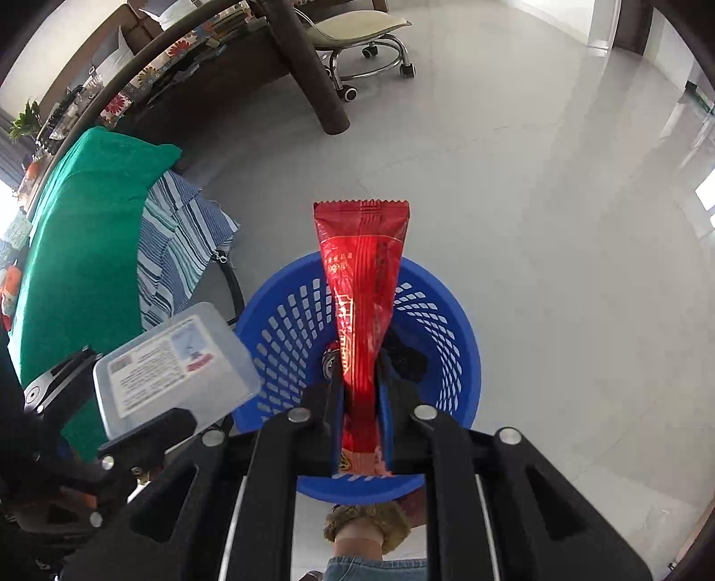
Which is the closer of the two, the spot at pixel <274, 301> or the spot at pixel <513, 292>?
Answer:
The spot at pixel <274, 301>.
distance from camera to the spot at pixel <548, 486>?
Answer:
1.7 inches.
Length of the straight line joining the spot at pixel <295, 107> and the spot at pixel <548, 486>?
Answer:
38.4 inches.
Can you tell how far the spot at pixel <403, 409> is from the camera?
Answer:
3.2 inches.
